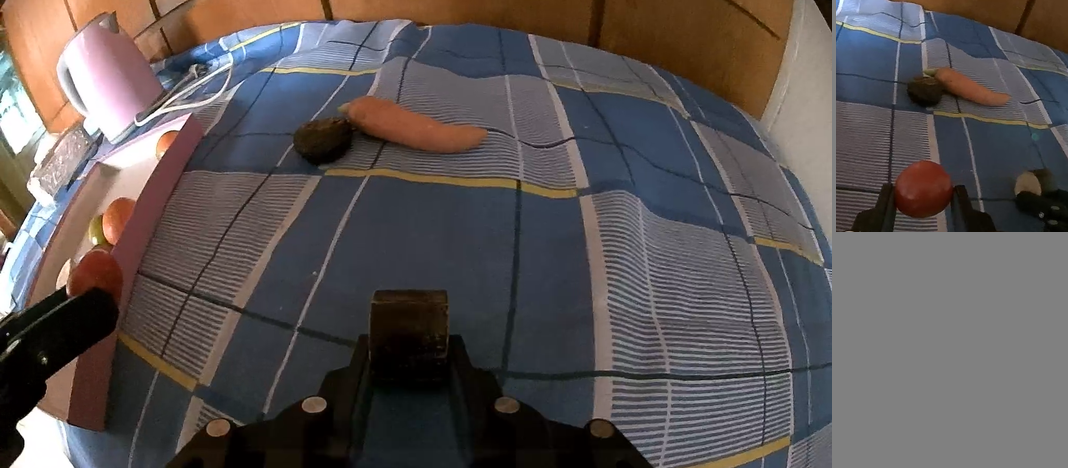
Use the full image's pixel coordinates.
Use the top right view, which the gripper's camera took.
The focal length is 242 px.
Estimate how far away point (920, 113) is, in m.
0.264
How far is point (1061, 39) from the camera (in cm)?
55.1
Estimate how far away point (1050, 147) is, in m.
0.268
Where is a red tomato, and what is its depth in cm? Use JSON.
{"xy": [924, 188], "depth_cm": 11.0}
